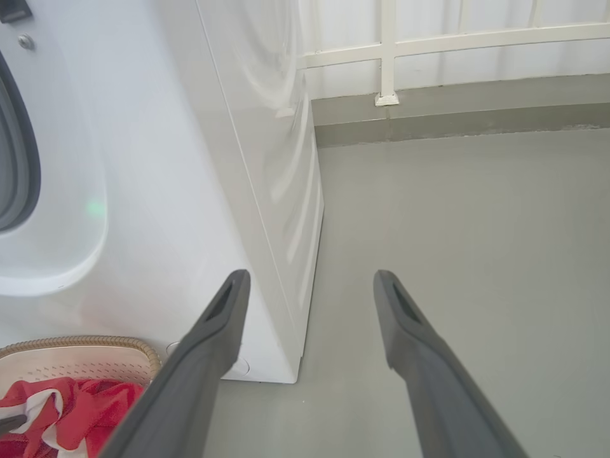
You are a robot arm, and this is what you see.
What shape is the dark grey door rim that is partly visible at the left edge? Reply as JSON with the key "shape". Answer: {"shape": "round"}
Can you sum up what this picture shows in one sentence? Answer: Two grey gripper fingers reach over a grey floor beside a white washing machine, with a basket of red and white cloth at the lower left and a pale railing at the back.
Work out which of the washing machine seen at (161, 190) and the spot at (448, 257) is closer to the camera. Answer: Looks like the washing machine seen at (161, 190).
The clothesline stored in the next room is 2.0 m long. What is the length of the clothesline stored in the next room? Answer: The clothesline is 2.0 m long.
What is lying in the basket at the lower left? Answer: Red and white cloth is lying in the basket.
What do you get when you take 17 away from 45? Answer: Taking 17 away from 45 leaves 28.
